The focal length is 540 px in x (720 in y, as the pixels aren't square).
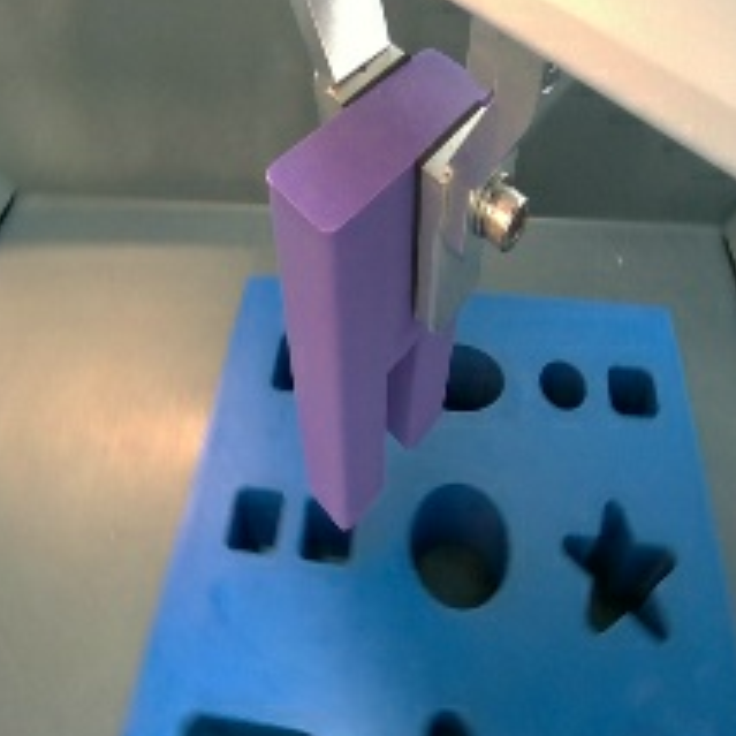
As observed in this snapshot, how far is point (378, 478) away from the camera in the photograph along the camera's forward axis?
0.585 feet

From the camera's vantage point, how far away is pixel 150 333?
1.184 ft

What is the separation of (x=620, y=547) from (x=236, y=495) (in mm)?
171

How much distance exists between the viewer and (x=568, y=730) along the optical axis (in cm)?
19.2

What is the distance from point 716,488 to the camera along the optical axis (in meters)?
0.286

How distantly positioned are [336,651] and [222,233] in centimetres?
26.8

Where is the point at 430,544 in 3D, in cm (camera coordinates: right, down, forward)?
(3.1, 6.5, 26.4)

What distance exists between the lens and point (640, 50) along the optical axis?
0.065 metres

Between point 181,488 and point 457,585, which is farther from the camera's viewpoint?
point 181,488

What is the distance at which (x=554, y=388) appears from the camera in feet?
0.911

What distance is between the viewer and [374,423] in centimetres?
15.8

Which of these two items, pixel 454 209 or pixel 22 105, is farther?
pixel 22 105

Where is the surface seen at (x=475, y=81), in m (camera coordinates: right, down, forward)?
(0.025, -0.050, 0.124)

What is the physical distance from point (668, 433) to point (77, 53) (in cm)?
40.7

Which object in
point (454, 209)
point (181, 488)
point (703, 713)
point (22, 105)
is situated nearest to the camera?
point (454, 209)

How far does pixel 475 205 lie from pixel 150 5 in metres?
0.323

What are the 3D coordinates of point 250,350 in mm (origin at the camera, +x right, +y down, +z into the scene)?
(-61, -7, 283)

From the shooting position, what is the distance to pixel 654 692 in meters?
0.196

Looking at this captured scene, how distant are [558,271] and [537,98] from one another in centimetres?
28.1

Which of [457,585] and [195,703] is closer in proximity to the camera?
[195,703]

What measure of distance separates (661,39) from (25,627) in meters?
0.321

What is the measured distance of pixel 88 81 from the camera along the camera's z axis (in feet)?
1.256

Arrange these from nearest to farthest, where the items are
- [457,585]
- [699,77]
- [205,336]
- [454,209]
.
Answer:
[699,77] < [454,209] < [457,585] < [205,336]
